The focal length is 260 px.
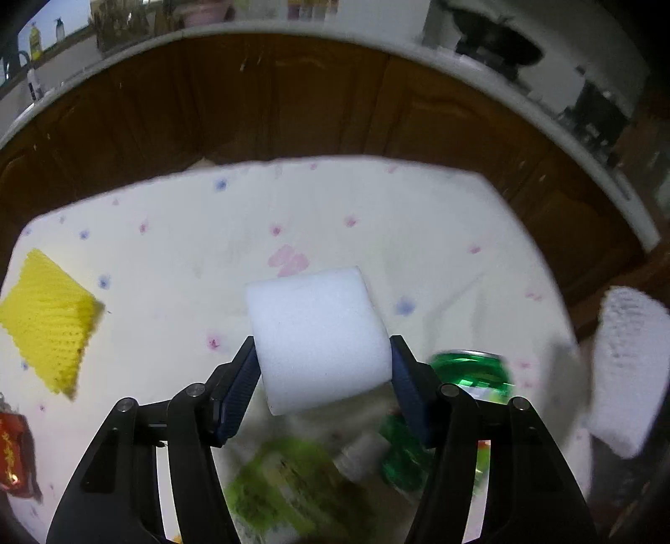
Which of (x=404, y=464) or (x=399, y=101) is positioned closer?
(x=404, y=464)

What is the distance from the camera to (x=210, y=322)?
155mm

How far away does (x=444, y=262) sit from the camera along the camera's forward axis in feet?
0.653

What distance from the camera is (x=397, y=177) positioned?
24.6 cm

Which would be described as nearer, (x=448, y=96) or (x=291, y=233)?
(x=291, y=233)

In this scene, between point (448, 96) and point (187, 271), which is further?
point (448, 96)

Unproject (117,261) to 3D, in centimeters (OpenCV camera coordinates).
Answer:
(-17.0, -1.1, 16.6)

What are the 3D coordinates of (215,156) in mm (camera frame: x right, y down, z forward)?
(-531, -588, 1109)

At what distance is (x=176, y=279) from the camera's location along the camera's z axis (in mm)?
166

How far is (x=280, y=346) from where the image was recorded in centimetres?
10.5

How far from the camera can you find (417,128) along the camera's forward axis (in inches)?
22.57

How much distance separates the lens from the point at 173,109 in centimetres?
83.3

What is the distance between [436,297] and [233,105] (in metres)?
1.024

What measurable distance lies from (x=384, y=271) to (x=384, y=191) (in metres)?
0.089

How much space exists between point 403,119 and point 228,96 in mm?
681

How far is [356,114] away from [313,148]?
21.6 centimetres

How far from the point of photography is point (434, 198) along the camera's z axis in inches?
9.37

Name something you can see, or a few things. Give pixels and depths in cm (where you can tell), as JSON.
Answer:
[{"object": "red wrapper", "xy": [13, 452]}, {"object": "crushed green can", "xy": [472, 372], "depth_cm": 11.5}, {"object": "green packet", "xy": [284, 489], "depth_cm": 10.7}, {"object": "flowered tablecloth", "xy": [377, 234], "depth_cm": 20.6}, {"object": "yellow foam net", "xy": [50, 326]}, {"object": "white foam net", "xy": [628, 368]}]
